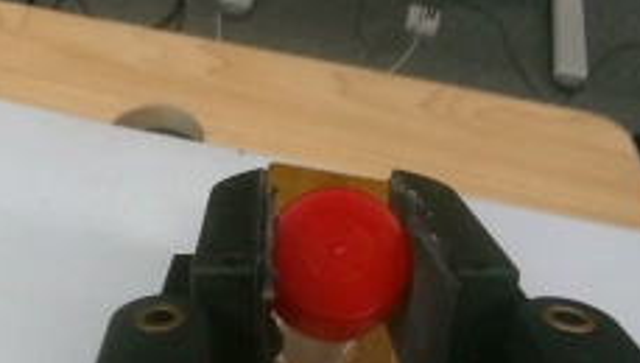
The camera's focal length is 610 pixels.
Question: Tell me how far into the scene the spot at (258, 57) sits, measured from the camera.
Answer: ~35.1 centimetres

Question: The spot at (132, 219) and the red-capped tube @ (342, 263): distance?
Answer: ~18.6 centimetres

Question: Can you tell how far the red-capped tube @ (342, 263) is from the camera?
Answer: ~7.8 centimetres

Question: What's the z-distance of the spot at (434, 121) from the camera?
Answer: ~33.3 centimetres

